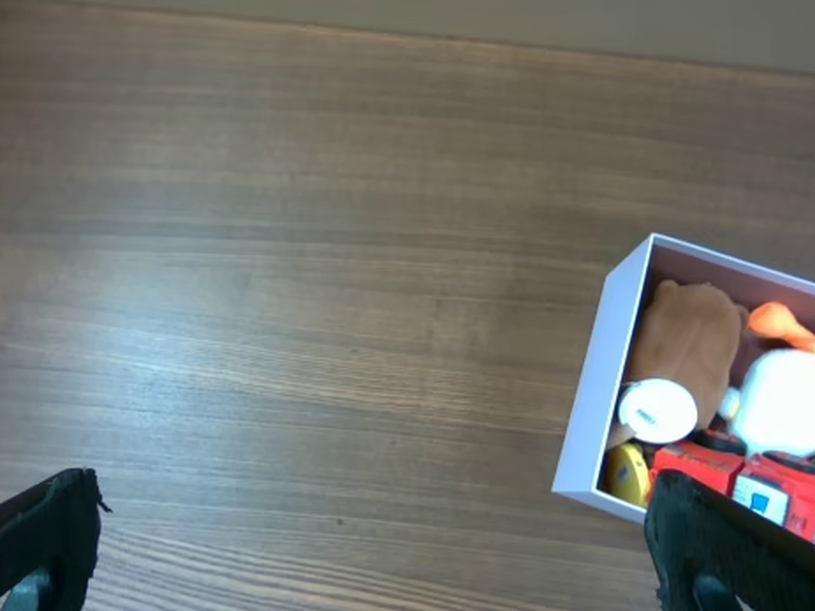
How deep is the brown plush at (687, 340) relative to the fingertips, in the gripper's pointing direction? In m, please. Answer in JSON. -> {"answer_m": 0.272}
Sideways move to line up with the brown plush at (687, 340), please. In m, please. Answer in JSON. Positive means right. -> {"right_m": 0.216}
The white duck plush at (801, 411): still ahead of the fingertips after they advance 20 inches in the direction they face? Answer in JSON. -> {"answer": false}
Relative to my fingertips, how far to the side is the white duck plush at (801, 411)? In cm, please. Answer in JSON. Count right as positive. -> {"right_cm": 30.0}
